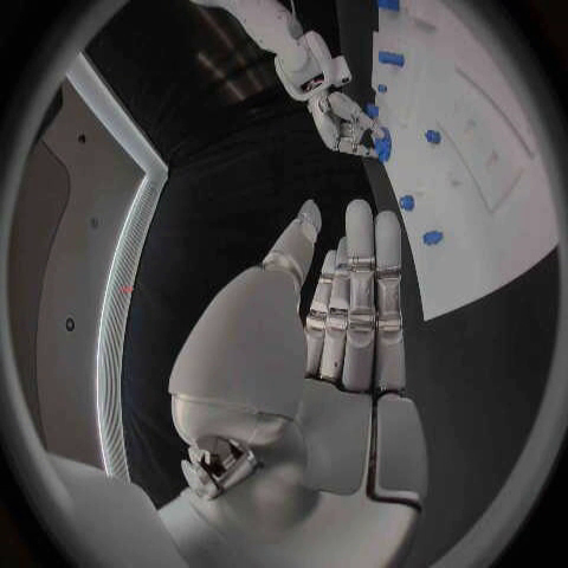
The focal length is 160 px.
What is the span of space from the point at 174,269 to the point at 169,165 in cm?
133.0

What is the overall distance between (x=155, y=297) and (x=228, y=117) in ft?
4.63

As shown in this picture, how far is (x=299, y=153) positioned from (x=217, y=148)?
0.85m

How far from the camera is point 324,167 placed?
934 mm

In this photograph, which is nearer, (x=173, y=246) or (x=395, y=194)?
(x=395, y=194)

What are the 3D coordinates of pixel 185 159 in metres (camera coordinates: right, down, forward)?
(-1.126, -1.109, 1.369)

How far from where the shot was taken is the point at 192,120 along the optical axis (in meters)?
1.10

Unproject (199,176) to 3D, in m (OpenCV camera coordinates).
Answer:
(-0.760, -0.747, 1.163)

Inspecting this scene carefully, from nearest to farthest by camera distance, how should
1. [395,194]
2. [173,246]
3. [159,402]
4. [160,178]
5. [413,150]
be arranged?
[413,150] → [395,194] → [159,402] → [173,246] → [160,178]

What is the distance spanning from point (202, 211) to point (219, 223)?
8.22 inches

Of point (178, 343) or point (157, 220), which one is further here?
point (157, 220)

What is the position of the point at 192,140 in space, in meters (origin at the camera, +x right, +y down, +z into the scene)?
(-0.985, -1.199, 1.248)

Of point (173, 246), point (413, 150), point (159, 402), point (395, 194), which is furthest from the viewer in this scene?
point (173, 246)

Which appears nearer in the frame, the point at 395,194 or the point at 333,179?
the point at 395,194

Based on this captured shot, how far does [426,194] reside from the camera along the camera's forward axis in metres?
0.17

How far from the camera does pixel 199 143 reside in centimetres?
129.0

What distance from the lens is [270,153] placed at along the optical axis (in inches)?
42.06

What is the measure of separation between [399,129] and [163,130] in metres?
2.02

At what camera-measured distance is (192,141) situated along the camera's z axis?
4.117 feet

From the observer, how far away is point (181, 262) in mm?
900

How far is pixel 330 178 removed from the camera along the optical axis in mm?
901

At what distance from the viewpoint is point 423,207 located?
18.5 centimetres

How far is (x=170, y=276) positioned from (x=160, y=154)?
139.5cm
